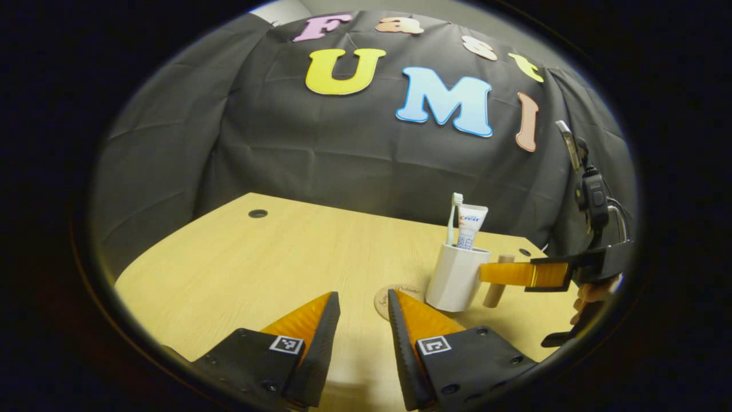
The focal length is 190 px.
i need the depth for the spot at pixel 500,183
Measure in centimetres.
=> 62.4 cm
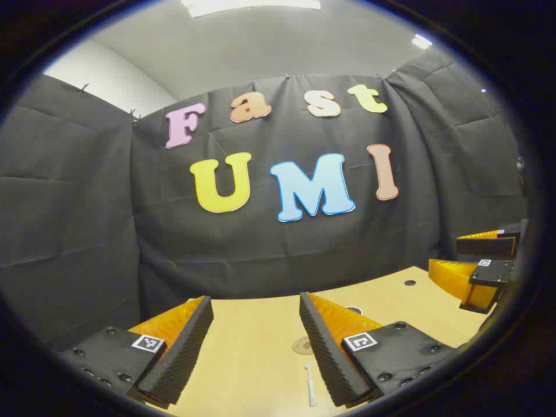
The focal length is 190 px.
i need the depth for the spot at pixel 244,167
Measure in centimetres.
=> 101.0 cm
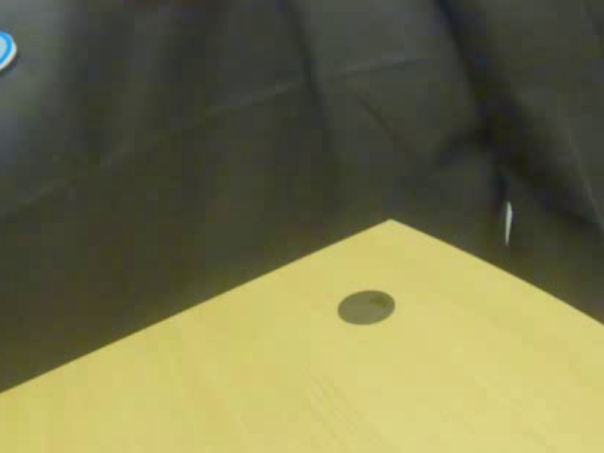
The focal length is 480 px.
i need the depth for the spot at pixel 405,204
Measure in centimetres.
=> 68.1 cm
